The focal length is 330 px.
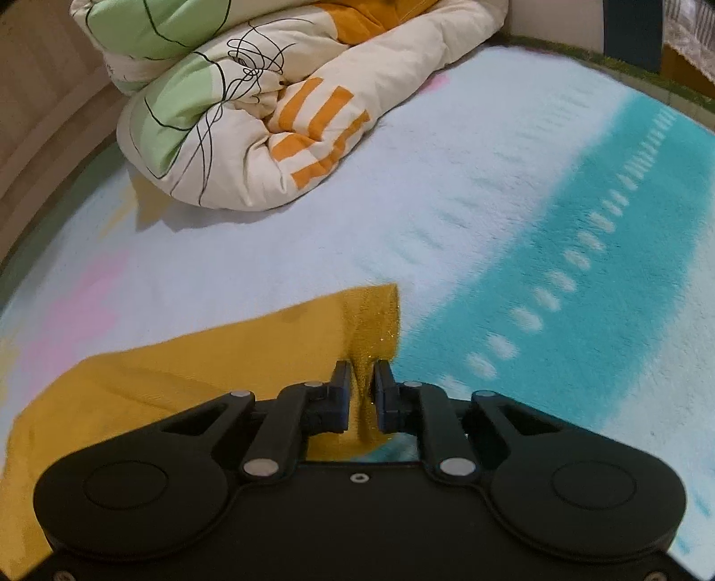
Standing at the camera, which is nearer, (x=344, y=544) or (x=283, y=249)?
(x=344, y=544)

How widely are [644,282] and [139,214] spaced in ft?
1.761

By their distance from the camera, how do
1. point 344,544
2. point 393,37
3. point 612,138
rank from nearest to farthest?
1. point 344,544
2. point 612,138
3. point 393,37

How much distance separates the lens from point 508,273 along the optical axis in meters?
0.169

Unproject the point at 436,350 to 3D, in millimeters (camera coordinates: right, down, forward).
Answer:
(36, 27, 158)

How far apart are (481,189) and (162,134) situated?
24.6 cm

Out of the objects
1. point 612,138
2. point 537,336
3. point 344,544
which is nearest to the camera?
point 344,544

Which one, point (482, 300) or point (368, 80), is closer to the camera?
point (482, 300)

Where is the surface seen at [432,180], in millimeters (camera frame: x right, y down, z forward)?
(51, -83, 228)

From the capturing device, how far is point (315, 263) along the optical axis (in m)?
0.216

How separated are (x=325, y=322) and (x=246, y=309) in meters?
0.065

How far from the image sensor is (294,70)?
9.75 inches

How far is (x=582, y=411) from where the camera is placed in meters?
0.120

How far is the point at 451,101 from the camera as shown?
0.945 ft

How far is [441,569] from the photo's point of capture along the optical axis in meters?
0.034

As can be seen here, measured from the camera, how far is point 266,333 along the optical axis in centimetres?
19.4

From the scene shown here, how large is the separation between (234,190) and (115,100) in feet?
1.833

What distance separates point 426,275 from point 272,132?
0.190 metres

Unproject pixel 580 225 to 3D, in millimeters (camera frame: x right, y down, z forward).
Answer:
(136, -44, 172)

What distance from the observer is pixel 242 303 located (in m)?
0.218

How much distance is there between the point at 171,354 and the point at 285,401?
0.168 m

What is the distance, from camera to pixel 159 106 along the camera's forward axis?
203 millimetres

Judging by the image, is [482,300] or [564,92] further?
[564,92]
